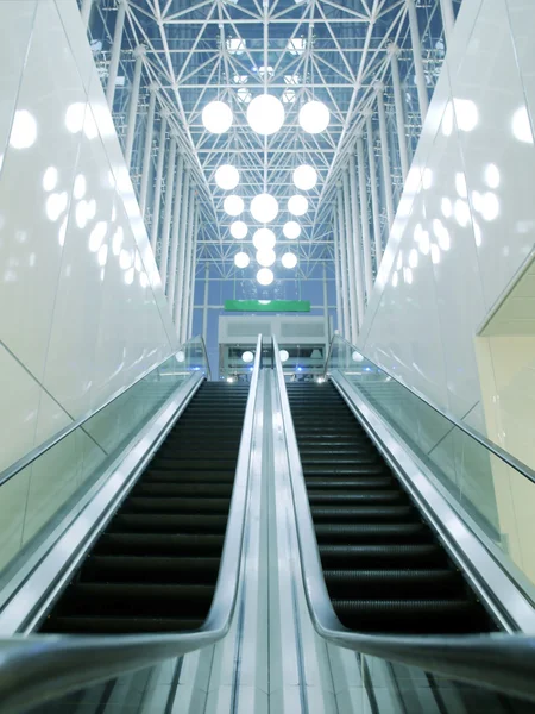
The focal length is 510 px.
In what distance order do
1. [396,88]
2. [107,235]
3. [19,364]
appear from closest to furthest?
[19,364]
[107,235]
[396,88]

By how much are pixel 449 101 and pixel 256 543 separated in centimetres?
640

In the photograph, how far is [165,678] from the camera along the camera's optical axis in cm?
183

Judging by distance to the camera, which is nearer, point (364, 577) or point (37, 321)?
point (364, 577)

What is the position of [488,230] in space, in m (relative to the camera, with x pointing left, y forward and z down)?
(-2.47, 5.68, -1.42)

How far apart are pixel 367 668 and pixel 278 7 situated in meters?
16.4

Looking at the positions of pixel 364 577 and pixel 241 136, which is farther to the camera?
pixel 241 136

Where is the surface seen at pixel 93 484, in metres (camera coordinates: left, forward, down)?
(1.70, 4.94, 1.25)

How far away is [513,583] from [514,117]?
432cm

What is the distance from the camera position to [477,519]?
394 centimetres

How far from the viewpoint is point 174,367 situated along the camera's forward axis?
9.59 meters

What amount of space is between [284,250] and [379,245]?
1500 cm

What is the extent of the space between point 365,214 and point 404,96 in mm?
4509

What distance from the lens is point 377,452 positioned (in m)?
6.50

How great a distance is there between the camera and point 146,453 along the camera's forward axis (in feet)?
20.0

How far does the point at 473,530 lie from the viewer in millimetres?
3836

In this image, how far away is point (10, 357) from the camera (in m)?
4.35

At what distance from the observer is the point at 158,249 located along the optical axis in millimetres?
17734

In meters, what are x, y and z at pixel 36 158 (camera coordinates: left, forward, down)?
(2.22, 4.86, -1.90)

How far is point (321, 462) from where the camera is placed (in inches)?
243

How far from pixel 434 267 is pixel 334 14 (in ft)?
34.5

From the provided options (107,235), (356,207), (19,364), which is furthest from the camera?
(356,207)
